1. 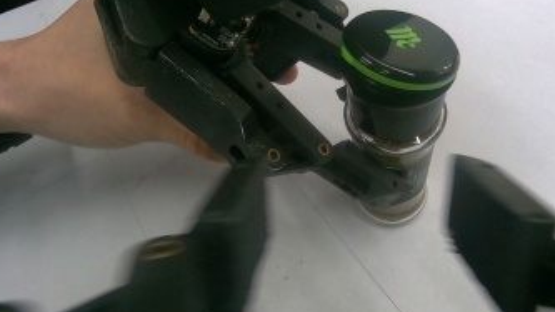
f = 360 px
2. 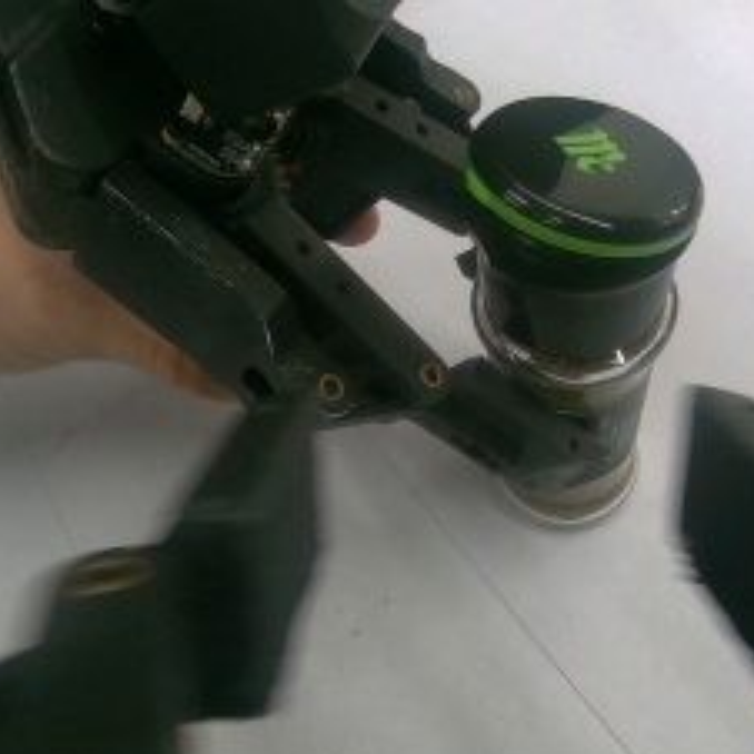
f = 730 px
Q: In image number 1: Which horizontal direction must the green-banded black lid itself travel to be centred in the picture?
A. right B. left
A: B. left
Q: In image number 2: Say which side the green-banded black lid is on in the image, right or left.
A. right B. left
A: A. right
